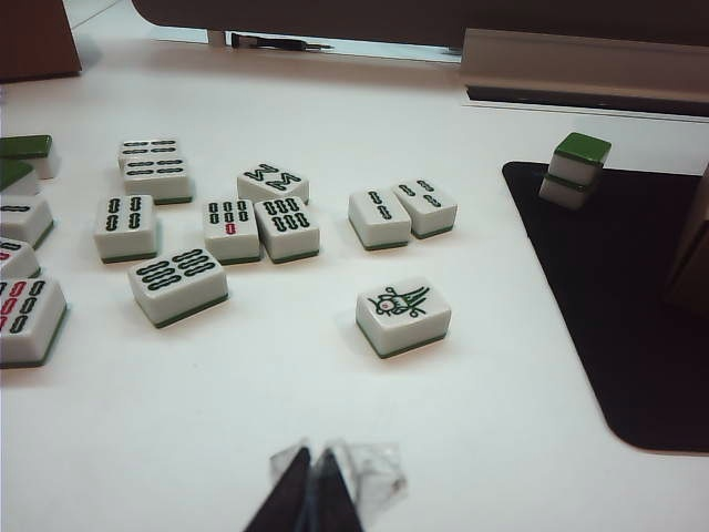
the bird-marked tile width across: 48 millimetres
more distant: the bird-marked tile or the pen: the pen
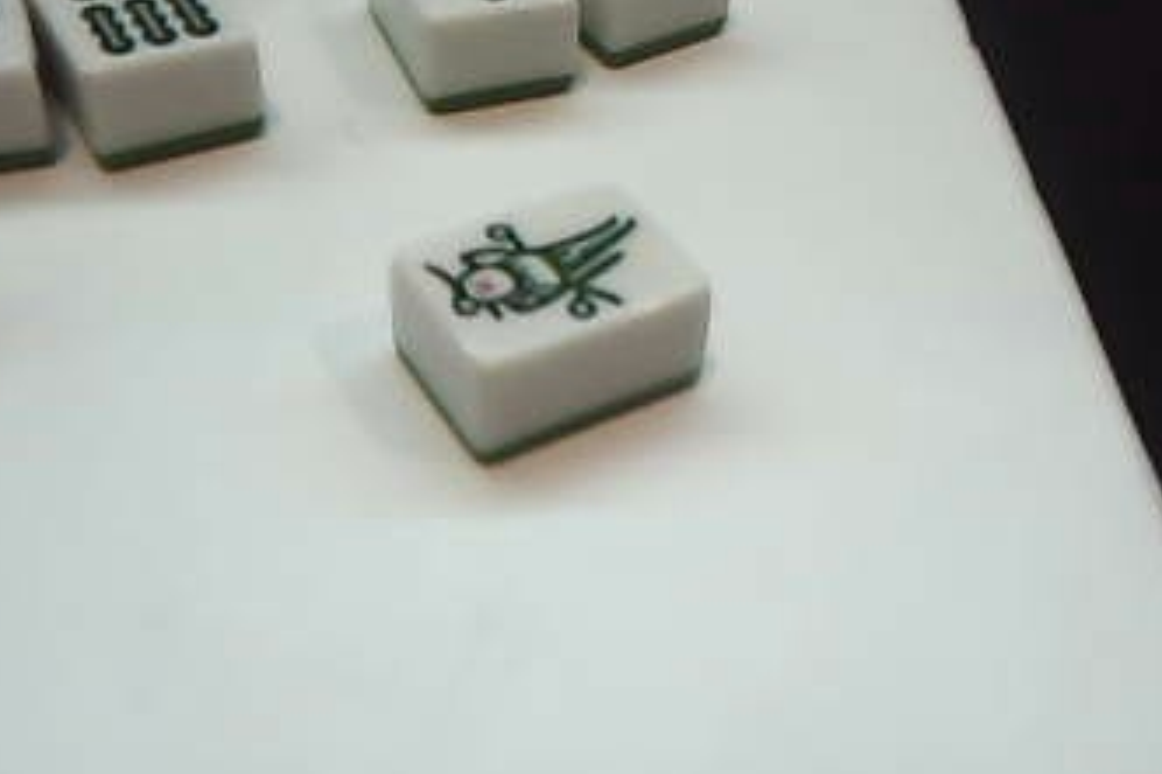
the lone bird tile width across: 48 millimetres
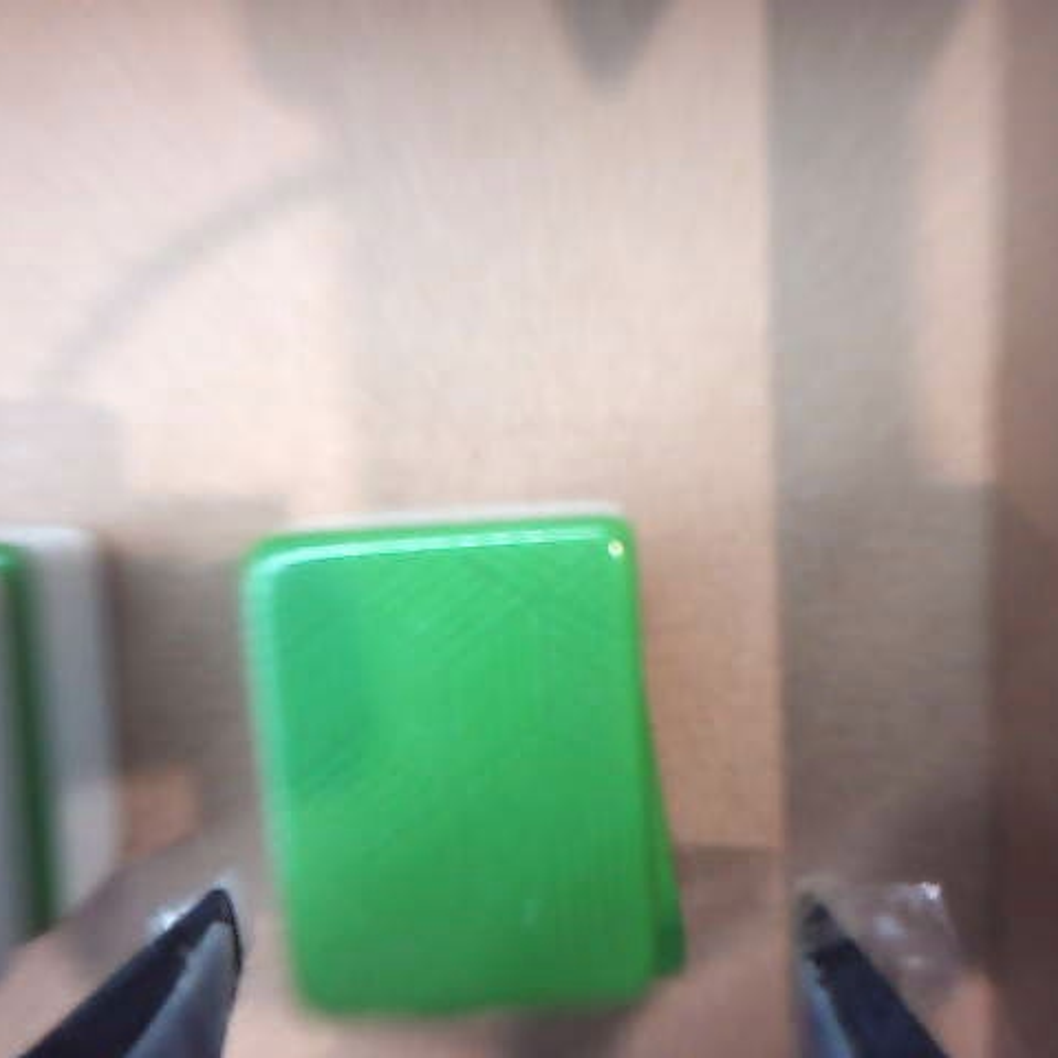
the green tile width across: 31 millimetres
